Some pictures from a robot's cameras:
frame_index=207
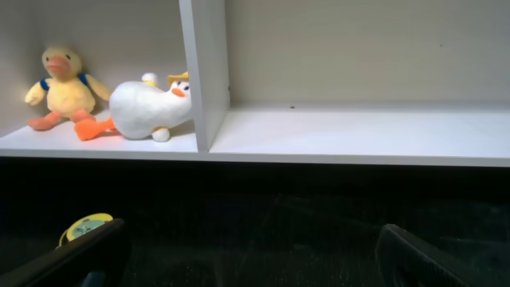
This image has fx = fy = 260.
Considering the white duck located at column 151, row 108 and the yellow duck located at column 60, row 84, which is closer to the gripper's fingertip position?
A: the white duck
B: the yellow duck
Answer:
A: the white duck
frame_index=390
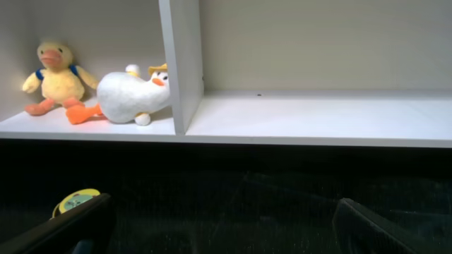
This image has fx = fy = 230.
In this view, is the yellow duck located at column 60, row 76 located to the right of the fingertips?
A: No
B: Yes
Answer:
A: No
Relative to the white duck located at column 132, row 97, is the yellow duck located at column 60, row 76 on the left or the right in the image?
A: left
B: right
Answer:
A: left
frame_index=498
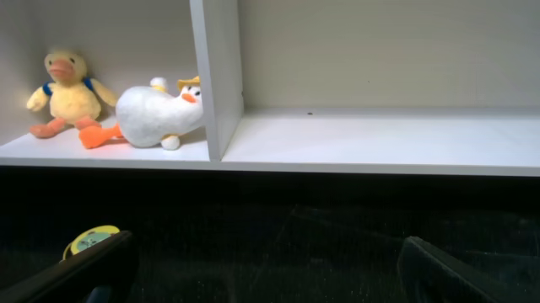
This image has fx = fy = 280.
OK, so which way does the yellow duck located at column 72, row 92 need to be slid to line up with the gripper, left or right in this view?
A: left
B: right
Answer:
B: right
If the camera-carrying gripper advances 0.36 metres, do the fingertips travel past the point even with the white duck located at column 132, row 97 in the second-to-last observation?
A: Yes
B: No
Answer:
A: Yes
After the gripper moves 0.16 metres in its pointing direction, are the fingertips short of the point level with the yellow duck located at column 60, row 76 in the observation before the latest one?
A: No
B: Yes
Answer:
B: Yes
